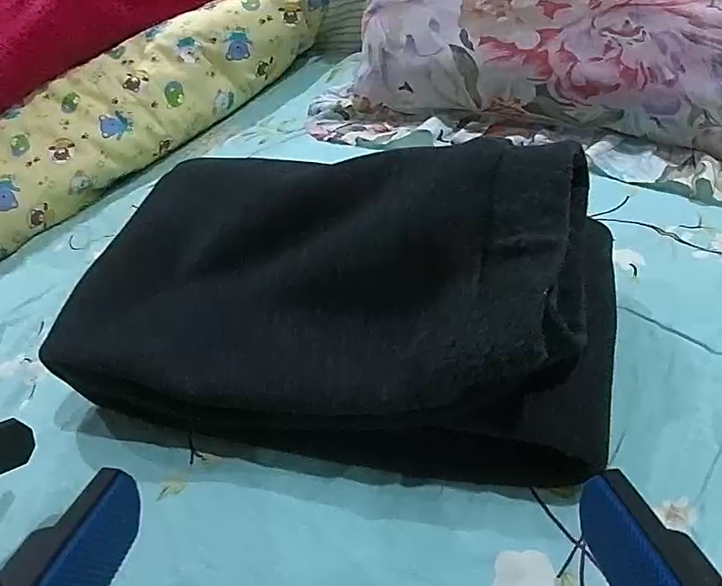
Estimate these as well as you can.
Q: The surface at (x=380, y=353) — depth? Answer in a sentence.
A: It's roughly 0.18 meters from the lens.
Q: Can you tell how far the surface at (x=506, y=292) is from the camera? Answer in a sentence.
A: The camera is 0.17 meters from the surface at (x=506, y=292).
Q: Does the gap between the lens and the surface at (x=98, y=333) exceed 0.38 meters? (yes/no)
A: no
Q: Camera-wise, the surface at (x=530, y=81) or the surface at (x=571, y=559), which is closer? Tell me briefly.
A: Closer: the surface at (x=571, y=559)
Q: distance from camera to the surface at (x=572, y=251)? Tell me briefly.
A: 0.18 meters from the camera.
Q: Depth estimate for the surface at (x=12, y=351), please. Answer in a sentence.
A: It's roughly 0.32 meters from the lens.
